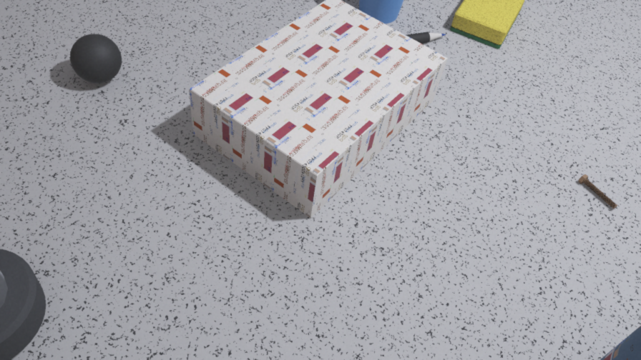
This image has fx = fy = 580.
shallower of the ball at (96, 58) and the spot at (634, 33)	ball at (96, 58)
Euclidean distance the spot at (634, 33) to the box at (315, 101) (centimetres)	51
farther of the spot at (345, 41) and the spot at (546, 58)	spot at (546, 58)
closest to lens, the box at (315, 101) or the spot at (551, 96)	box at (315, 101)
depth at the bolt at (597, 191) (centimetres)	59
